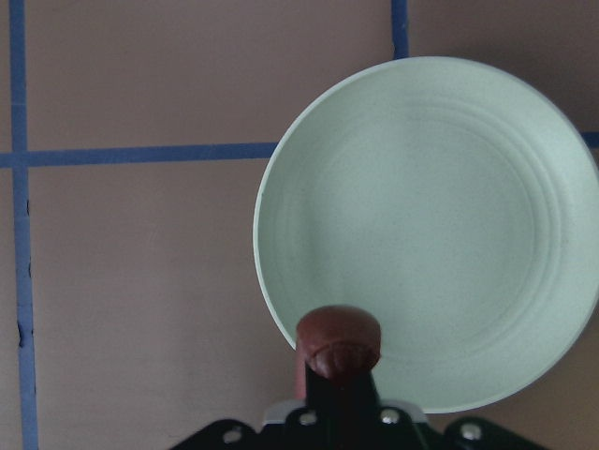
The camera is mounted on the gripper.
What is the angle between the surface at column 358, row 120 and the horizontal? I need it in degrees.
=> 27
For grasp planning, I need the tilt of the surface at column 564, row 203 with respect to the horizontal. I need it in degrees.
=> 39
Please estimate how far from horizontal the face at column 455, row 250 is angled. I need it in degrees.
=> 0
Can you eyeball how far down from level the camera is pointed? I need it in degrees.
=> 88
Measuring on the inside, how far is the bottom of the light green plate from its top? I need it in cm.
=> 2.2
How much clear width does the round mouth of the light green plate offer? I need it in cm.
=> 18.6
